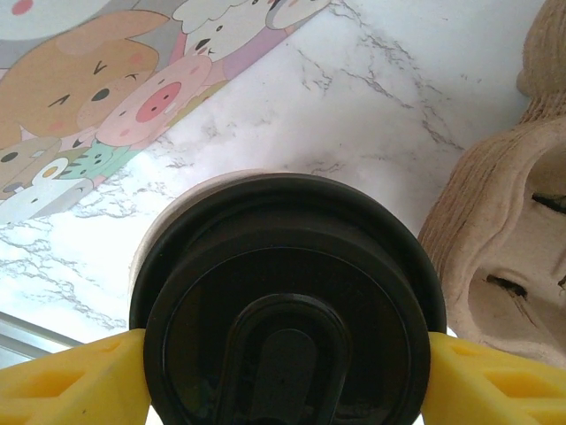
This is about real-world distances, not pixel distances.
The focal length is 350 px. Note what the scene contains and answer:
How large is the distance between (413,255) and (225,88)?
16.0 cm

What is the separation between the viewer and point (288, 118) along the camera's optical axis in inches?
8.24

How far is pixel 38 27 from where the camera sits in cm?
8.6

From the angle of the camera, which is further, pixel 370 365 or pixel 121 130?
pixel 121 130

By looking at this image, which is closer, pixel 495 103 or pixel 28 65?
pixel 28 65

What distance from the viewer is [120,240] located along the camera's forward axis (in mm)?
225

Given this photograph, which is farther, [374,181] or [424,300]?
[374,181]

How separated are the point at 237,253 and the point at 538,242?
0.165m

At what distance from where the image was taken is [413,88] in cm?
20.3

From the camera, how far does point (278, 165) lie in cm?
21.4

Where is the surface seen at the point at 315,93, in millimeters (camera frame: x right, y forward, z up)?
(19, 207, 72)

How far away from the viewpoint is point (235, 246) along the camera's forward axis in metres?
0.078

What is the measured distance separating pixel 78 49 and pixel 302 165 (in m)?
0.134

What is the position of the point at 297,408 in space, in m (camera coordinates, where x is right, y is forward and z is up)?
(0.003, 0.081, -0.045)

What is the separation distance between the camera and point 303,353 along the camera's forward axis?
79 millimetres

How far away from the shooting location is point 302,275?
0.080 m

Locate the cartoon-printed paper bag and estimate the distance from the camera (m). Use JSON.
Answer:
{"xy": [97, 97], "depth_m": 0.130}

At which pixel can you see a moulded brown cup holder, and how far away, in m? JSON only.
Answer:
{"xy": [504, 239], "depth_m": 0.134}

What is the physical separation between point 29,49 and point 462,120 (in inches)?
8.14

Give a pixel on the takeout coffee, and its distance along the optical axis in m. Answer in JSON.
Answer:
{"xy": [283, 301], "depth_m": 0.078}
